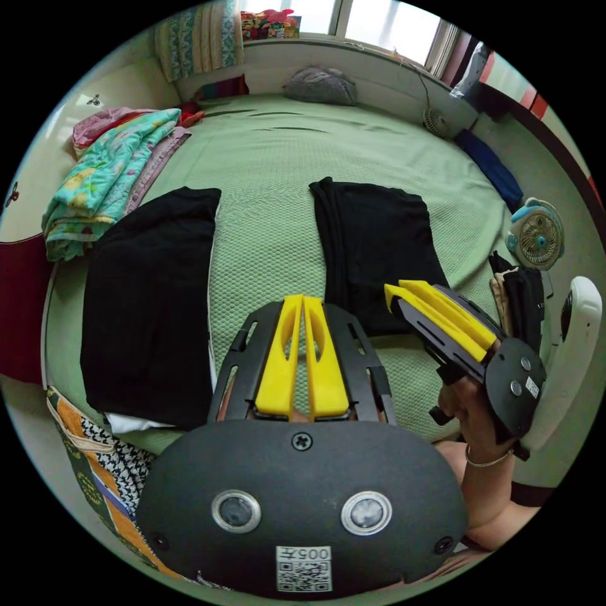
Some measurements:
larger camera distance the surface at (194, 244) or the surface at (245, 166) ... the surface at (245, 166)
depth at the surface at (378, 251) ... 29.4 cm
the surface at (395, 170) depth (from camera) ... 39.5 cm
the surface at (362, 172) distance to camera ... 36.9 cm
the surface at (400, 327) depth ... 26.4 cm
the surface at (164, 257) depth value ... 21.2 cm
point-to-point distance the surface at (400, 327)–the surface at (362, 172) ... 39.9 cm
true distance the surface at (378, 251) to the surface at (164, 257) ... 35.6 cm
